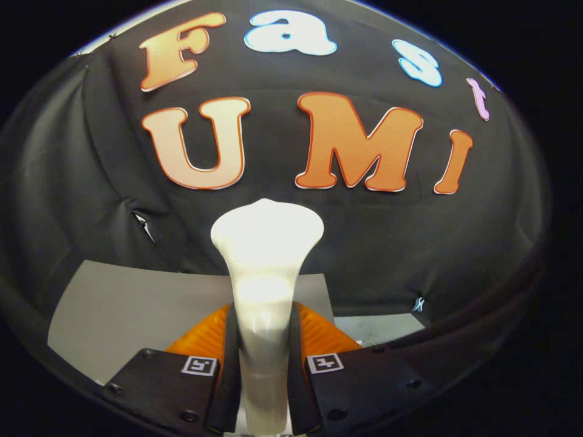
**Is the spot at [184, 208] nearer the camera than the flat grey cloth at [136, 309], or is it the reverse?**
flat grey cloth at [136, 309]

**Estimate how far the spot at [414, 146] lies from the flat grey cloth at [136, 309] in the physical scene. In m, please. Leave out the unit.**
0.883

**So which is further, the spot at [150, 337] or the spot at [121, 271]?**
spot at [121, 271]

